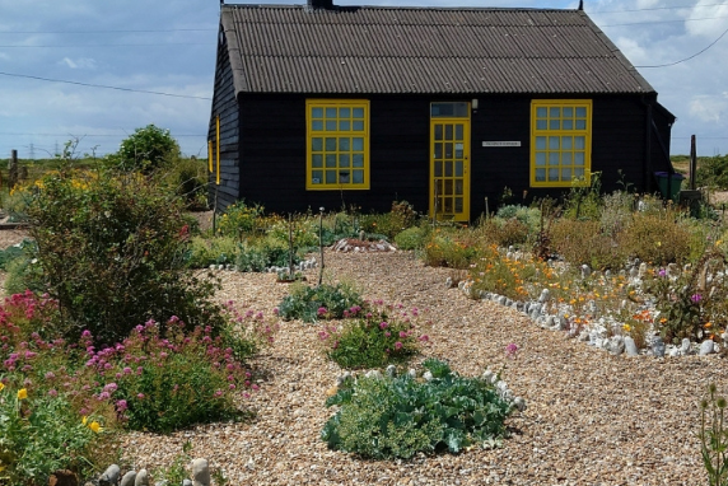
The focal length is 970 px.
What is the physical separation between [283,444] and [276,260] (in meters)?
7.11

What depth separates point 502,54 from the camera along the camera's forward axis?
19118 mm

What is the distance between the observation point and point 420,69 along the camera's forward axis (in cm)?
1831

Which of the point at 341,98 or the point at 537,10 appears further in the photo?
the point at 537,10

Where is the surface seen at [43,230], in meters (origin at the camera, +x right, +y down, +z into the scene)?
(-2.41, -0.09, 7.14)

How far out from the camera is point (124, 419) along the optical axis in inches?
216

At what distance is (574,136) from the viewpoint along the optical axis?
1850 cm

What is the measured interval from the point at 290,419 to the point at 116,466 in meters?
1.49

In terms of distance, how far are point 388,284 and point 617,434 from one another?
5.28 meters

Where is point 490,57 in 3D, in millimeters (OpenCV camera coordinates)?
(2425, -3573, 18959)

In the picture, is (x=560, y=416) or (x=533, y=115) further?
(x=533, y=115)

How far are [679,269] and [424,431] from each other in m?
5.12

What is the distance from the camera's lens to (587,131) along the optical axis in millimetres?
18535

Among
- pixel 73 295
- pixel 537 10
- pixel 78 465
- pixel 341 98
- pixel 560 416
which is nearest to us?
pixel 78 465

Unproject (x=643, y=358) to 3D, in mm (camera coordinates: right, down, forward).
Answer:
(2080, 863, 7382)

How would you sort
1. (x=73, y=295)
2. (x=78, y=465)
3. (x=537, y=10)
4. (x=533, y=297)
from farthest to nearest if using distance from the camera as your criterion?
(x=537, y=10), (x=533, y=297), (x=73, y=295), (x=78, y=465)

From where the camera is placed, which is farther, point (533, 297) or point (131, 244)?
point (533, 297)

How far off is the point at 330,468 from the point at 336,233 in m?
10.5

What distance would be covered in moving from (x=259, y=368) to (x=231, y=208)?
33.7 feet

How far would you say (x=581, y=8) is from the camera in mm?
21104

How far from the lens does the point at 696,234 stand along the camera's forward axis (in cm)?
1151

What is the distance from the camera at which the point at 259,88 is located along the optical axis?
55.5 ft

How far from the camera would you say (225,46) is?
19613 millimetres
